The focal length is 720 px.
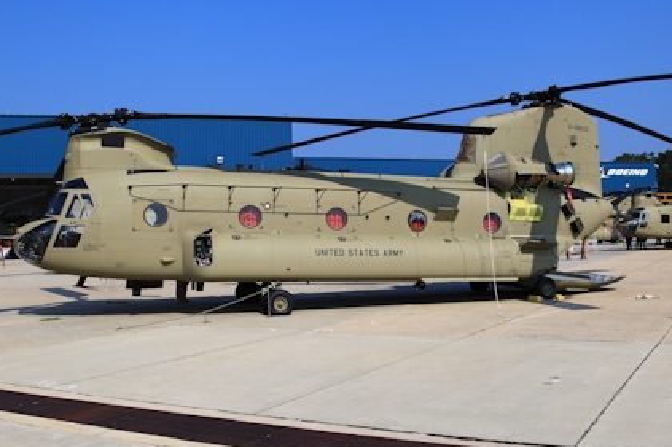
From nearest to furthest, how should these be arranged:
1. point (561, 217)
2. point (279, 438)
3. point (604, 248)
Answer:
1. point (279, 438)
2. point (561, 217)
3. point (604, 248)

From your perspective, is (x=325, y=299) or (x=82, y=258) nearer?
(x=82, y=258)

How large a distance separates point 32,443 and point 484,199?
11.6m

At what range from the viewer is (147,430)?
594 cm

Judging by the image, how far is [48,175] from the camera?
42.4 metres

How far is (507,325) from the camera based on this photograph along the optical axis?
11.5 metres

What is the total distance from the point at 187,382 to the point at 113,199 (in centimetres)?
615

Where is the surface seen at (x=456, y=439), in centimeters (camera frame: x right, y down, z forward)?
(92, 165, 551)

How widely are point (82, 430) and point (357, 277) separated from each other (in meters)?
8.43

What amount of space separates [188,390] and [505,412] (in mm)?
3164

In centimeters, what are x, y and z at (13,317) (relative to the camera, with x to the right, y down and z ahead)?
(-614, 179, 1386)

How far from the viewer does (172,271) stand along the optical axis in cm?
1316

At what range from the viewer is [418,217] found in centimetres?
1497

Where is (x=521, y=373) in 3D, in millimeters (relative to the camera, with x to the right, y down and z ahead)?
(1969, 1588, 7673)

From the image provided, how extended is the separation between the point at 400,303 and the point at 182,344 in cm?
632

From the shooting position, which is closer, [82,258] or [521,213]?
[82,258]

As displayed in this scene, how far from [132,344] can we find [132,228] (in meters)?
3.24

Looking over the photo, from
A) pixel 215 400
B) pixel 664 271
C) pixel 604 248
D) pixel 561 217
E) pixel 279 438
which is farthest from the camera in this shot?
pixel 604 248

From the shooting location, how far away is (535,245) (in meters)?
15.4

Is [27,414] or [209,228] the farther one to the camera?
[209,228]

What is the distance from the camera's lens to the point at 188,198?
13.4 metres

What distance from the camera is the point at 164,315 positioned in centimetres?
1380

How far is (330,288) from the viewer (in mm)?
19565
